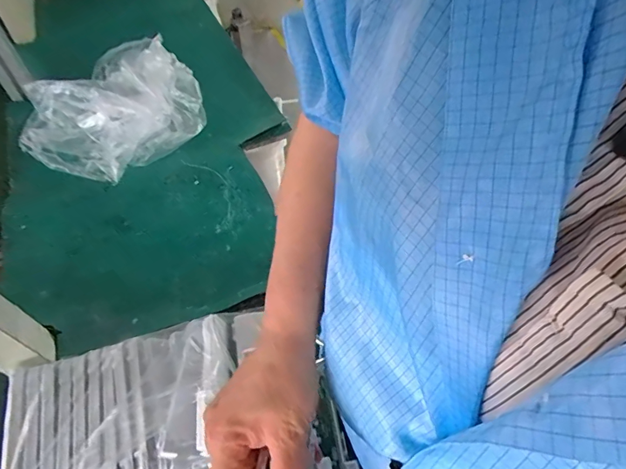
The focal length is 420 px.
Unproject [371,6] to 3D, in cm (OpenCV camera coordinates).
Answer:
(3.0, -11.7, 21.2)

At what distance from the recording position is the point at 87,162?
66.2 centimetres

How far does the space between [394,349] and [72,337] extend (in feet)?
1.291

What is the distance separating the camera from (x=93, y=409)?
0.395 m

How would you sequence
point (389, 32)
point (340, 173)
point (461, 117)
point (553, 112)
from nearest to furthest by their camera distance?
point (553, 112) → point (461, 117) → point (389, 32) → point (340, 173)

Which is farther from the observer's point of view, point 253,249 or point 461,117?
point 253,249

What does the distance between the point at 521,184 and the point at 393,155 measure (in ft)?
0.184

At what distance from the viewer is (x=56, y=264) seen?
545mm

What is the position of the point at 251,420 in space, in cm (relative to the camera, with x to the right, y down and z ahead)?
(-3.8, 11.5, 25.7)

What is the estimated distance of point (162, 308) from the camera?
501mm

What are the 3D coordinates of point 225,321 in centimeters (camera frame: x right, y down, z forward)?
(-10.0, 9.8, 47.3)

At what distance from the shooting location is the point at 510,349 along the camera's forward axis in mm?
149

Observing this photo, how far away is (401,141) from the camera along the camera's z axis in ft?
0.590

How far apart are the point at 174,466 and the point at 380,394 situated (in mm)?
226

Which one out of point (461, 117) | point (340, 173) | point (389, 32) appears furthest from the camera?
point (340, 173)

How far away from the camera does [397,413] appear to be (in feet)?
0.787

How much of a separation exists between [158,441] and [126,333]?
148 millimetres

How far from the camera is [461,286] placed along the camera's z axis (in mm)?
164

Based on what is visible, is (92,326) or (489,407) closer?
(489,407)

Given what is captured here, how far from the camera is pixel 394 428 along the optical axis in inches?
9.43

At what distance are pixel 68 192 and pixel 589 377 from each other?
66.1 cm

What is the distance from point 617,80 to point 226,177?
0.562m

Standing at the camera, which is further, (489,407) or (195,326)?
(195,326)
